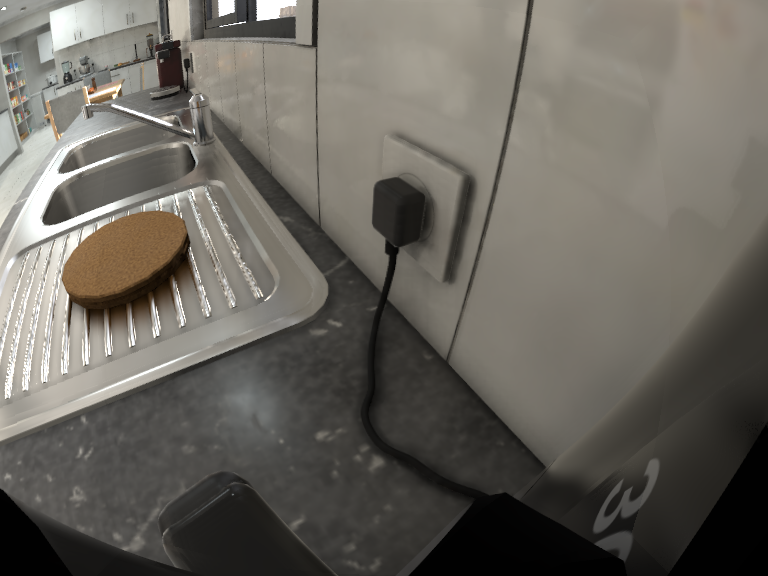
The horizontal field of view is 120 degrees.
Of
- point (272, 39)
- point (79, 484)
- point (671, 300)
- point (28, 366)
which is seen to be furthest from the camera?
point (272, 39)

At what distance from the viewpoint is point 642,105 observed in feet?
0.35

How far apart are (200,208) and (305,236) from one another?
19.1 centimetres

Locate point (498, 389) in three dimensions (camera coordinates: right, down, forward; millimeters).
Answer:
(84, 75, 253)

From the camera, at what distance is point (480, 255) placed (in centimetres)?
22.6

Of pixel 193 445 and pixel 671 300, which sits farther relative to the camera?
pixel 193 445

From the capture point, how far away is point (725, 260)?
0.322ft

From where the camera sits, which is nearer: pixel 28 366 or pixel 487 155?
pixel 487 155

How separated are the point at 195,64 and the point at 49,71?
8993 millimetres

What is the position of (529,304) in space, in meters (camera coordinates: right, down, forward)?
(0.085, 0.010, 0.203)

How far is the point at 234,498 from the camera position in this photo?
7.1cm

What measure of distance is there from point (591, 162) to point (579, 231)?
0.04 m

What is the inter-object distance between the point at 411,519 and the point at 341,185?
0.993 feet

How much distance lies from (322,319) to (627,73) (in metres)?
0.30

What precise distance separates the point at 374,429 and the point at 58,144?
1360mm

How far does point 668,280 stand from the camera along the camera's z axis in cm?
12.4

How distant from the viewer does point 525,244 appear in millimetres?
191

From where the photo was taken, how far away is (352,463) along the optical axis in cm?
23.2

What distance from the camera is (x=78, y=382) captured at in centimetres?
24.4

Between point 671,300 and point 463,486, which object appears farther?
point 463,486

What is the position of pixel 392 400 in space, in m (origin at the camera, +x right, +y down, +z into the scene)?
(0.007, 0.087, 0.273)

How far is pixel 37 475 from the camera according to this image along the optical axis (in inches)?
6.78

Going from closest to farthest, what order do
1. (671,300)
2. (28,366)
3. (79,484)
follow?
(671,300), (79,484), (28,366)
